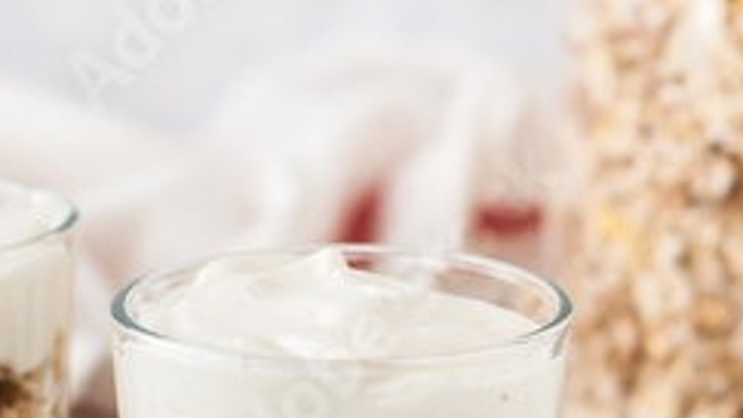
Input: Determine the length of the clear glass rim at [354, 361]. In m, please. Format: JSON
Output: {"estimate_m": 0.072}
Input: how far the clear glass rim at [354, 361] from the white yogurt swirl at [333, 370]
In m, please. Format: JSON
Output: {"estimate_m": 0.004}
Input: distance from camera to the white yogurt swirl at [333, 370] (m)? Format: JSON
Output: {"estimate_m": 0.545}
